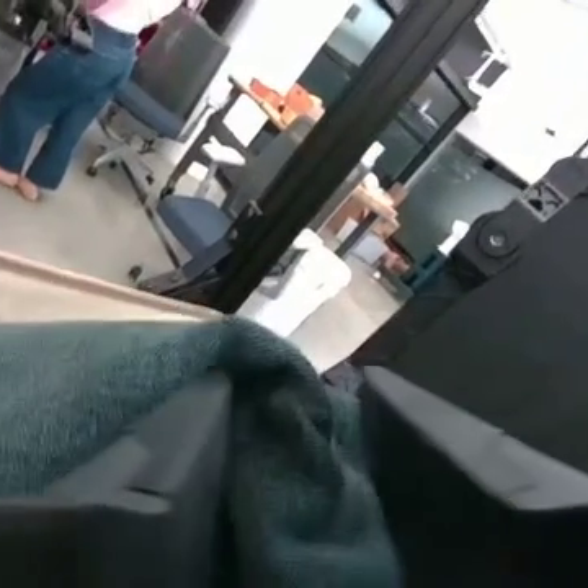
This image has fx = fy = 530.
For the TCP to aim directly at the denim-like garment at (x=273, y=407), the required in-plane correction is 3 mm to the left and 0 mm down.
